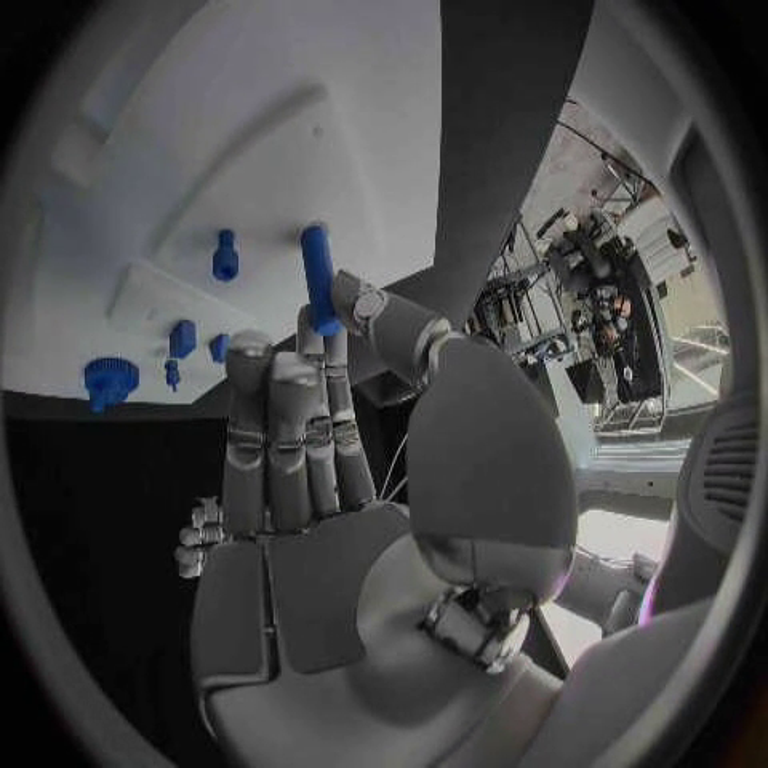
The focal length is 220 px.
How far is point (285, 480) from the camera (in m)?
0.078
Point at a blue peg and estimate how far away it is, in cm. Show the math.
Location: (319, 274)
Endpoints: (312, 224), (329, 336)
Apparent span = sqrt((329 - 312)**2 + (336 - 224)**2) = 113 px
True span ~ 5.6 cm
Distance from the camera = focal length * true span / apparent span = 220 * 5.6 / 113 = 10.9 cm
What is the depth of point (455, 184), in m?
0.122
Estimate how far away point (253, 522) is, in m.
0.069
